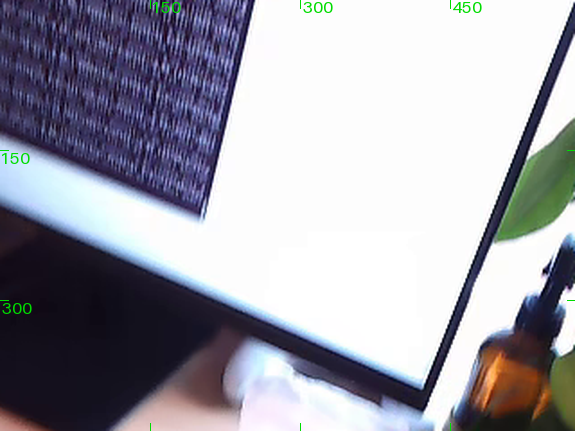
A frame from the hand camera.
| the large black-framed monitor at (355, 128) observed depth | 16.7 inches |
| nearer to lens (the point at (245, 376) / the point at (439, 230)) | The point at (439, 230) |
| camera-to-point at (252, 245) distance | 18.3 inches |
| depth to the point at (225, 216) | 18.4 inches |
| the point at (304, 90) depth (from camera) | 17.0 inches |
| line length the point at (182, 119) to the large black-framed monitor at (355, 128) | 3.9 inches |
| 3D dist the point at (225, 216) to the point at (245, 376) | 5.9 inches |
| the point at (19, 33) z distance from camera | 19.3 inches |
